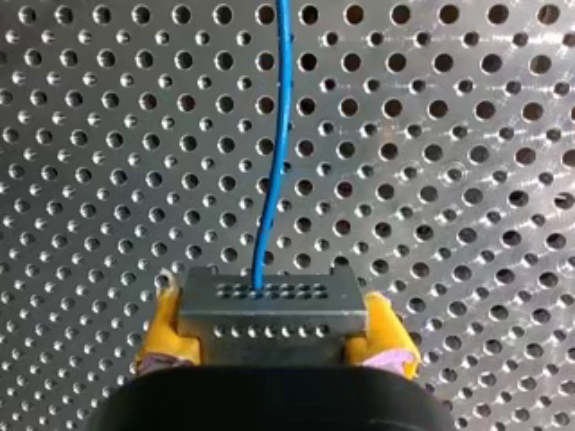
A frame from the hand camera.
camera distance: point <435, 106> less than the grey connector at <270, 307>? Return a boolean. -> false
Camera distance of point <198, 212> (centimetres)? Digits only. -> 28.7
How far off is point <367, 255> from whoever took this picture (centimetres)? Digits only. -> 28.0
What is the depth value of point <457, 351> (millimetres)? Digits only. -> 290
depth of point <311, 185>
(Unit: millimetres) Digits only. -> 277
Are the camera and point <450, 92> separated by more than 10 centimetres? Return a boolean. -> true
